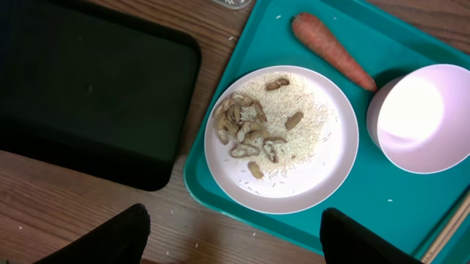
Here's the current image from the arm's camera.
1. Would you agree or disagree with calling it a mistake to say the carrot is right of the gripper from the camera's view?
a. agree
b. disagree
b
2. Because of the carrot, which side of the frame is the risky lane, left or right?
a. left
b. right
b
